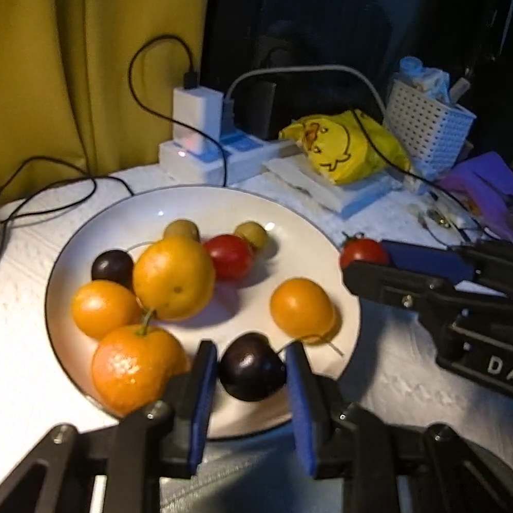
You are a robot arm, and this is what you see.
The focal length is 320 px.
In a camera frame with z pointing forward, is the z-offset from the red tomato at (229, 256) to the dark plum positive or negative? negative
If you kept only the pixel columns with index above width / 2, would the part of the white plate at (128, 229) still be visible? no
